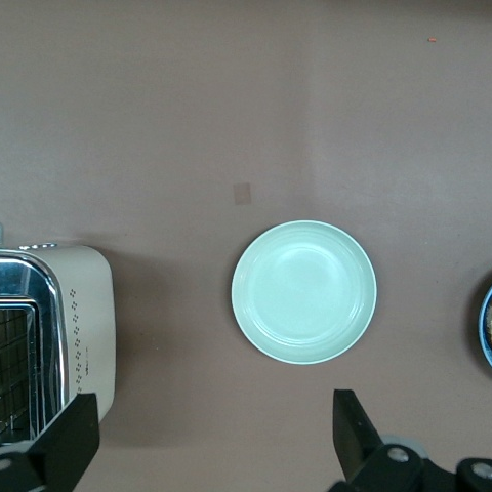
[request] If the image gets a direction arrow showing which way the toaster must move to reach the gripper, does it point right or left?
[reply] right
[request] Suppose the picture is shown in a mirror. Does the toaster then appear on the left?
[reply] no
